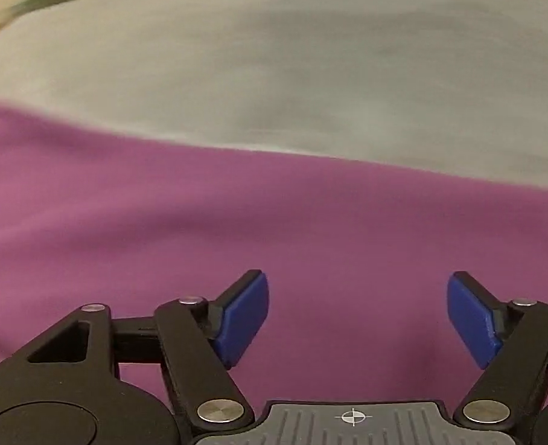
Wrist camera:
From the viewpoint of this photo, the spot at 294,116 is 28.7 cm away.
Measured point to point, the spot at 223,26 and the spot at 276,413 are 42.8 cm apart.
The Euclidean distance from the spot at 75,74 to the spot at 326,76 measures 29.5 cm.
